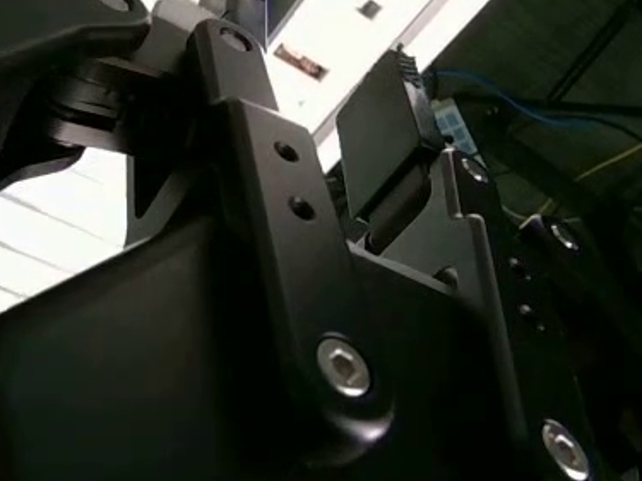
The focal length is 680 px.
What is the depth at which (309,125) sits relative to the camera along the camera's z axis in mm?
340

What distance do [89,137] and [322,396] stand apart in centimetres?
6.4

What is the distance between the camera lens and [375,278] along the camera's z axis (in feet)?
0.314

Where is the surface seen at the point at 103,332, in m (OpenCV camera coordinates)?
(-0.022, 0.009, 0.067)

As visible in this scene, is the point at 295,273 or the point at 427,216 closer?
the point at 295,273

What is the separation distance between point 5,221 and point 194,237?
337 mm

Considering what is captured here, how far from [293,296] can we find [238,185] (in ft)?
0.063

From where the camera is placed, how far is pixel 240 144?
89mm

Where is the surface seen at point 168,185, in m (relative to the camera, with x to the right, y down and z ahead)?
(-0.024, -0.009, 0.107)

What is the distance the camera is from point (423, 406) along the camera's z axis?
84 mm

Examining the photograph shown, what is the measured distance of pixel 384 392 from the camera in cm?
7.2

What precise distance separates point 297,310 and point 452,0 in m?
0.257

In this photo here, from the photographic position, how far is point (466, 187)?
0.123m

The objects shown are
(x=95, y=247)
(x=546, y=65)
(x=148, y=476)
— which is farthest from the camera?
(x=546, y=65)

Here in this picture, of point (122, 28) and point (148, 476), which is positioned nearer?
point (148, 476)

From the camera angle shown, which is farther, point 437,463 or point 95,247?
point 95,247

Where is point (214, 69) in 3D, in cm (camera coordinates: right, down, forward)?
(-1.7, -2.7, 10.4)

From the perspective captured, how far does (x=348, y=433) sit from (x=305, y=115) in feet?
0.924

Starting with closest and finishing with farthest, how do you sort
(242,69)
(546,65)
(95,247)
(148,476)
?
(148,476), (242,69), (95,247), (546,65)

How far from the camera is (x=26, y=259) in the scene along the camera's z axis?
0.401 m

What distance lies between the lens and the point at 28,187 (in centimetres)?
36.1

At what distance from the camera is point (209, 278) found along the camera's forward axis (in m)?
0.080

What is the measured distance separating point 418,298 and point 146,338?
4.2 centimetres
